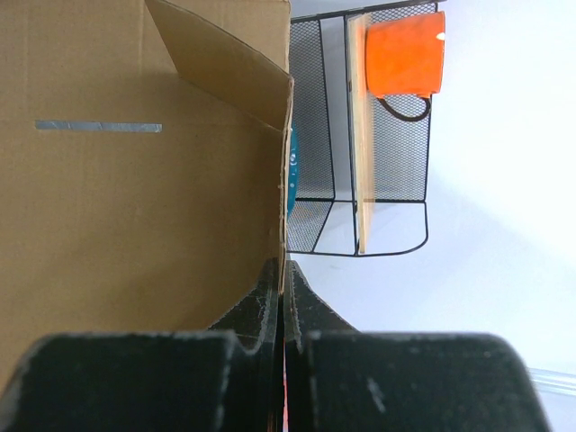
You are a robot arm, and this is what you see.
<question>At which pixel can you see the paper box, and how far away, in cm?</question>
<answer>(117,198), 16.6 cm</answer>
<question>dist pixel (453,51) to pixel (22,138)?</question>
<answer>About 52.6 cm</answer>
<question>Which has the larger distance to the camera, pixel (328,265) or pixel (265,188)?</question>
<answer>Pixel (328,265)</answer>
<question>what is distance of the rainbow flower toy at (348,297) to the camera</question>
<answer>I can't see the rainbow flower toy here.</answer>
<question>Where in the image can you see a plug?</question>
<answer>I don't see any plug in this image.</answer>
